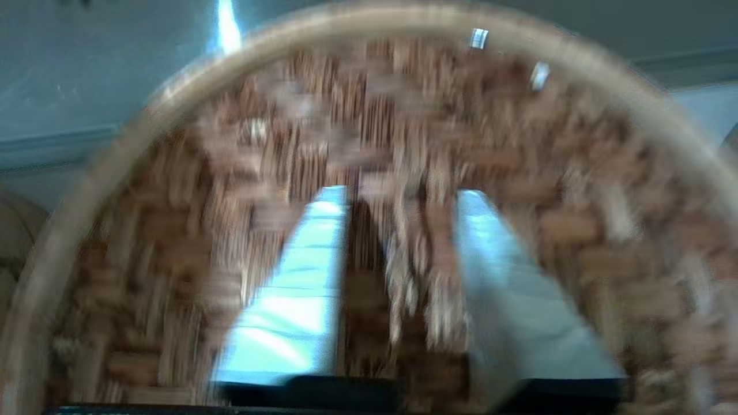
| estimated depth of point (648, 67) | 242 millimetres. |
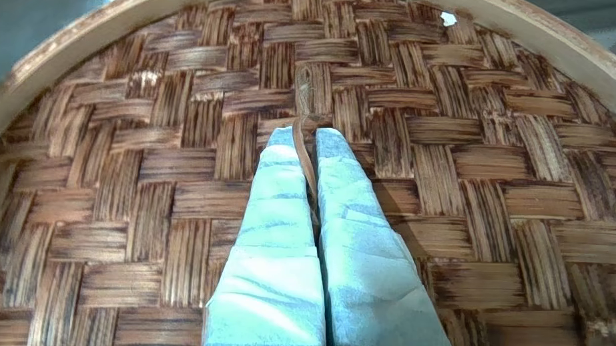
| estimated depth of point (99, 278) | 138 millimetres. |
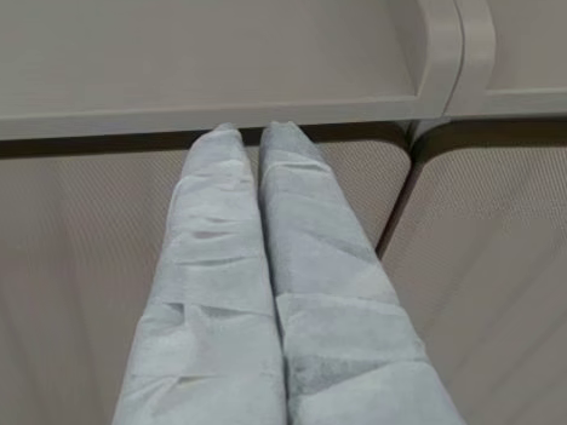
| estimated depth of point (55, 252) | 340 millimetres. |
